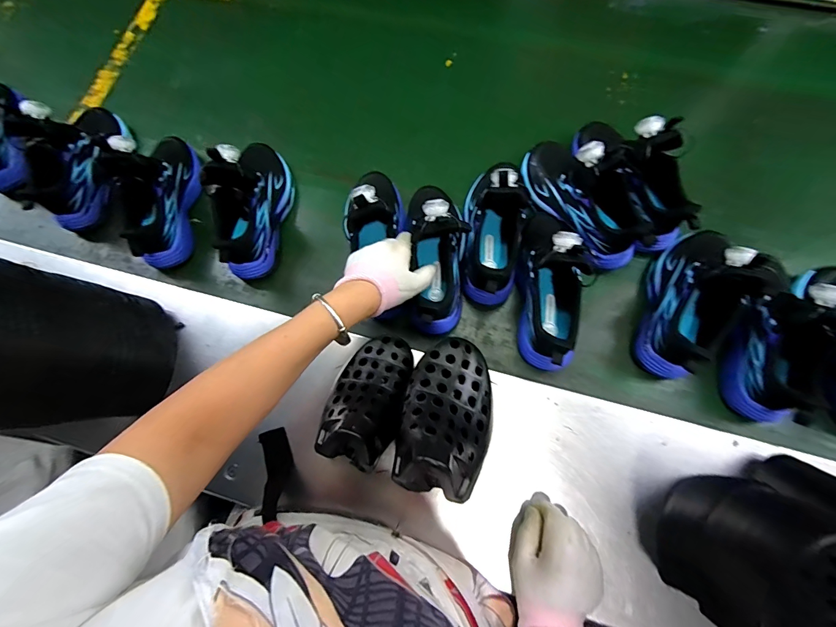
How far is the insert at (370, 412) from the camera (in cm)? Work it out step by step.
Opposite edges: (397, 337), (354, 466)
Physical size across the line of sight ≈ 12.9 cm
Size in pixels = √((397 − 354)² + (466 − 337)²) = 136 px
Focal length ≈ 380 px
Distance from the camera = focal length × physical size / size in pixels = 380 × 12.9 / 136 = 36.0 cm
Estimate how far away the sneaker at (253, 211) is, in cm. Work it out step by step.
Opposite edges: (227, 144), (257, 280)
Physical size across the line of sight ≈ 19.8 cm
Size in pixels = √((257 − 227)² + (280 − 144)²) = 139 px
Distance from the camera = focal length × physical size / size in pixels = 380 × 19.8 / 139 = 54.1 cm
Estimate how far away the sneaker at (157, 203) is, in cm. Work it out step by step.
Opposite edges: (163, 138), (163, 271)
Physical size across the line of sight ≈ 19.0 cm
Size in pixels = 271 − 138 = 133 px
Distance from the camera = focal length × physical size / size in pixels = 380 × 19.0 / 133 = 54.3 cm
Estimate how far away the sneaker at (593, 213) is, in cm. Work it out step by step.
Opposite edges: (532, 147), (635, 254)
Physical size across the line of sight ≈ 19.8 cm
Size in pixels = √((635 − 532)² + (254 − 147)²) = 149 px
Distance from the camera = focal length × physical size / size in pixels = 380 × 19.8 / 149 = 50.5 cm
